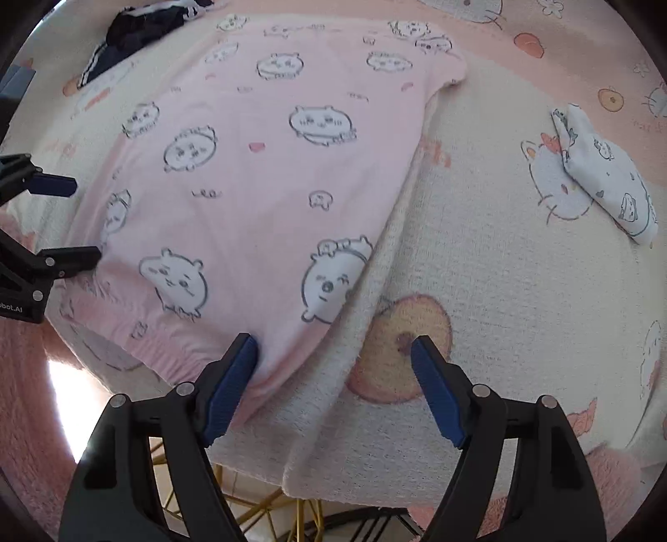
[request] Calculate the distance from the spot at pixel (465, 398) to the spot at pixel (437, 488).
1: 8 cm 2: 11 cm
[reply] 1
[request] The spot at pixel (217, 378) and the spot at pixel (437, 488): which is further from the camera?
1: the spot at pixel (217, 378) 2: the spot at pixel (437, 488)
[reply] 2
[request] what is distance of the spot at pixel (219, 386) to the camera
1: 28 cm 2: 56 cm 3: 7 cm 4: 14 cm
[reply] 3
